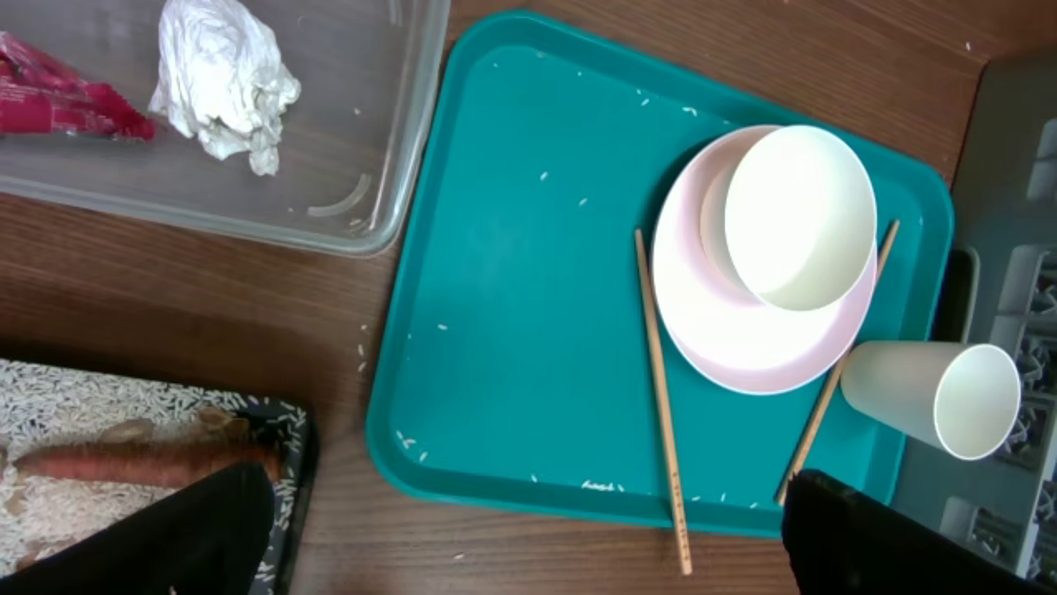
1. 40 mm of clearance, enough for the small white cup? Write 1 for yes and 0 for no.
0
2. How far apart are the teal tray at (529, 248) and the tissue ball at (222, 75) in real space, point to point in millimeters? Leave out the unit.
188
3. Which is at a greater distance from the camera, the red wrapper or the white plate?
white plate
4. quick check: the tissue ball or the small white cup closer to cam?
tissue ball
